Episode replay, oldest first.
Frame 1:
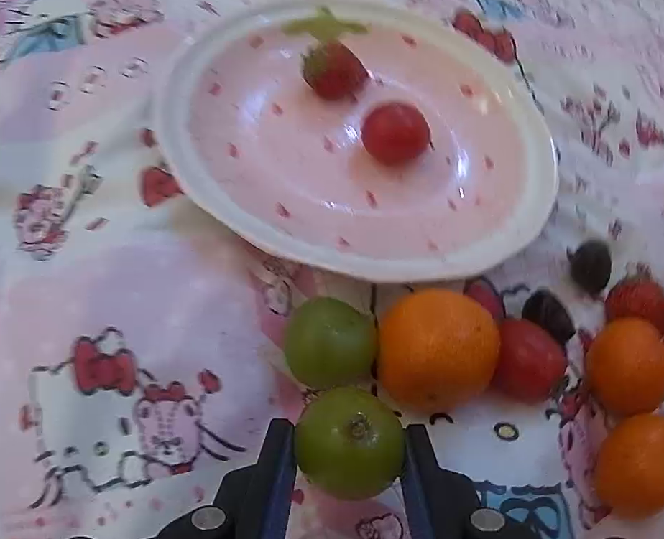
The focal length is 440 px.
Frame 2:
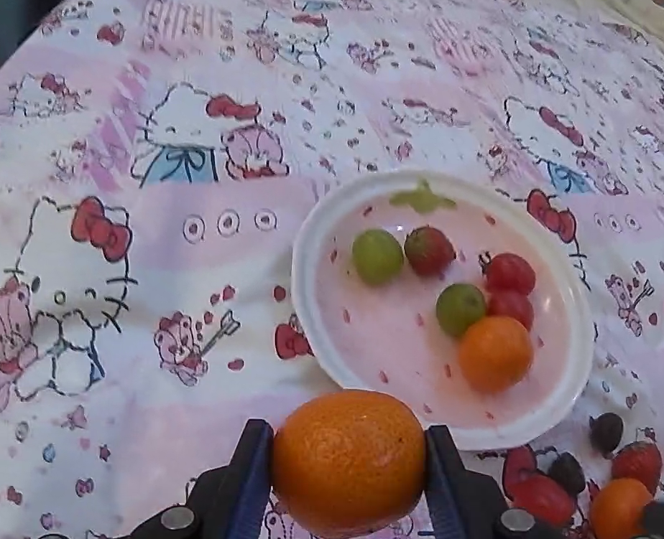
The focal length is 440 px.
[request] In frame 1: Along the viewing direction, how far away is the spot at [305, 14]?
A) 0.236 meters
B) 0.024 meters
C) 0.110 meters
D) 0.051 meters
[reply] A) 0.236 meters
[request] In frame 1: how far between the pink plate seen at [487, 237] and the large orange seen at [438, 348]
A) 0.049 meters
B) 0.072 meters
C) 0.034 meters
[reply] B) 0.072 meters
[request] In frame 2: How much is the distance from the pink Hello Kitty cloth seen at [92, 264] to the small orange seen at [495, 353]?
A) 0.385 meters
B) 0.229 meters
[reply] B) 0.229 meters
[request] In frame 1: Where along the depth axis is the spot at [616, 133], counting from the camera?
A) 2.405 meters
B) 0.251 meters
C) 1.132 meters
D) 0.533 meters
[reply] B) 0.251 meters
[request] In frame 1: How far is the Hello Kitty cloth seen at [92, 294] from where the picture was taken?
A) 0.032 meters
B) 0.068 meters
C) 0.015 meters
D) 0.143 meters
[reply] D) 0.143 meters
